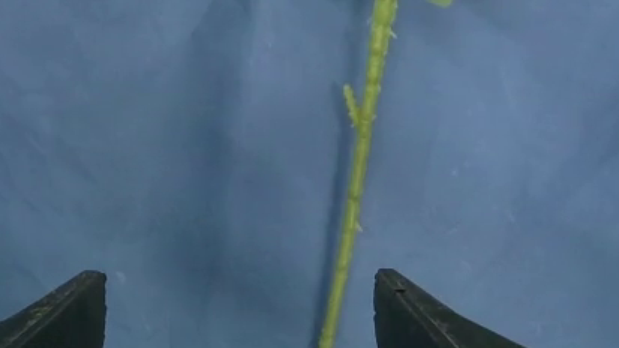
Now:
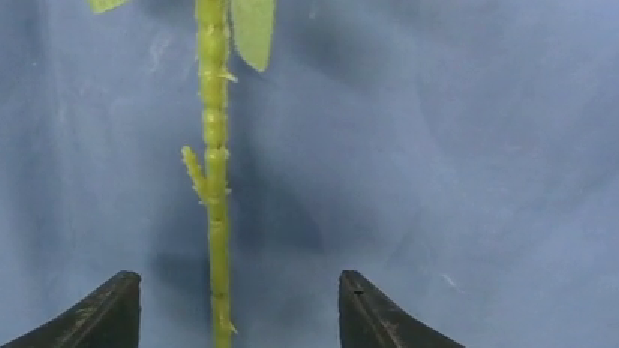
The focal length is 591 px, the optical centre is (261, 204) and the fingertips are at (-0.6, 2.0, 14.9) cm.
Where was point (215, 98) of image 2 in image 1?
[379, 47]
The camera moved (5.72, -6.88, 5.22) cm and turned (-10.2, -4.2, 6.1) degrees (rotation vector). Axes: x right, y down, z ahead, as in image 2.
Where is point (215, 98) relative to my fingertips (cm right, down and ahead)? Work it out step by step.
Same point in image 1: (379, 47)
Lens distortion: small
With the camera's turn undone = (379, 47) rotated by (10.2, 4.2, -6.1) degrees = (410, -92)
Disparity in x = 410 - 215 = 195 px
Pixels from centre = 410 - 261 = 149 px
Depth = (focal length * move right - pixels from centre * move ahead) / disparity = (591 * 5.72 - 149 * 5.22) / 195 = (3380.52 - 777.78) / 195 = 2602.74 / 195 = 13.3 cm
Right of the camera = (x - centre x) * depth / focal length = (215 - 261) * 13.3 / 591 = -1.0 cm
Down from the camera = (y - centre y) * depth / focal length = (98 - 204) * 13.3 / 591 = -2.4 cm
Offset = (right, down, depth) - fingertips = (-1.0, -2.4, 13.3) - (-0.6, 2.0, 14.9) = (-0.4, -4.4, -1.6) cm
Would closing now pinch that exact spot? no
